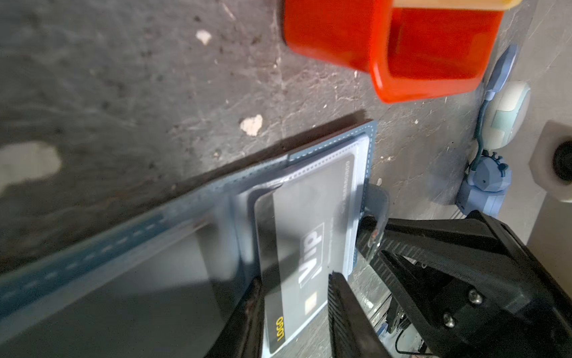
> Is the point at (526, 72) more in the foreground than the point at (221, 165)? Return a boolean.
false
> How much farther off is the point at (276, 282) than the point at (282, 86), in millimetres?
22
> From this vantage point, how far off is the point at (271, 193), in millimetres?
80
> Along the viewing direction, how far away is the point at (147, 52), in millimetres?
52
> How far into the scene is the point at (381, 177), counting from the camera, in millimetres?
155
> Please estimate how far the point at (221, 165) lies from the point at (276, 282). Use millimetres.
54
